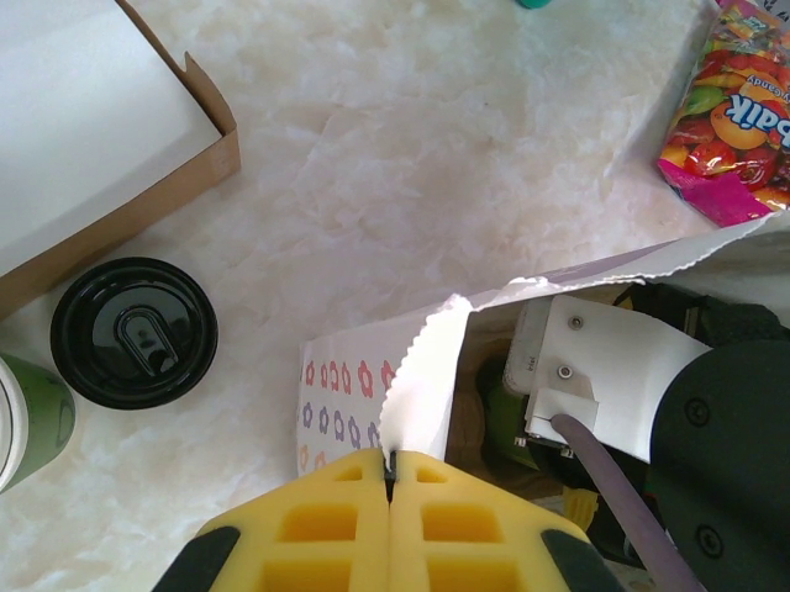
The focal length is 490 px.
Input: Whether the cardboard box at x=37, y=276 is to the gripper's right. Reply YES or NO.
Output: NO
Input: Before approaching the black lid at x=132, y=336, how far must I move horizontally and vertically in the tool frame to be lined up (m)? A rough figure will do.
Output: 0.16 to the left, 0.08 down
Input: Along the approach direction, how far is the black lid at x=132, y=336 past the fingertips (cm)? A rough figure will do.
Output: 19
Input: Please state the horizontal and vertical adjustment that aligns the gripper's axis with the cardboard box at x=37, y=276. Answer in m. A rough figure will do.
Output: 0.20 to the left, 0.04 down
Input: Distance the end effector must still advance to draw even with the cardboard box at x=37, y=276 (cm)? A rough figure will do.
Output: 18
